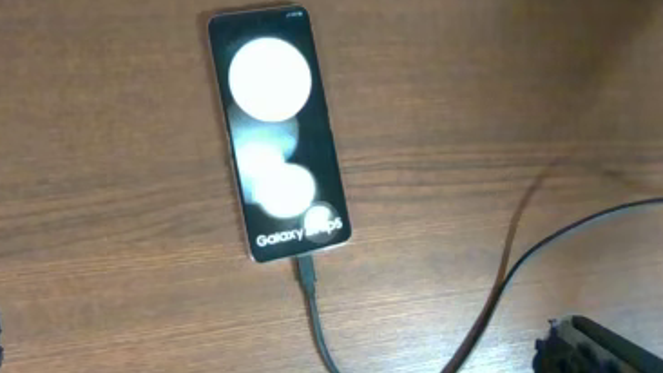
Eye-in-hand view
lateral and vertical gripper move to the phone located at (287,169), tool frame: 0.4 centimetres to the right and 12.2 centimetres down
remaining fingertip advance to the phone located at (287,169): 27.4 centimetres
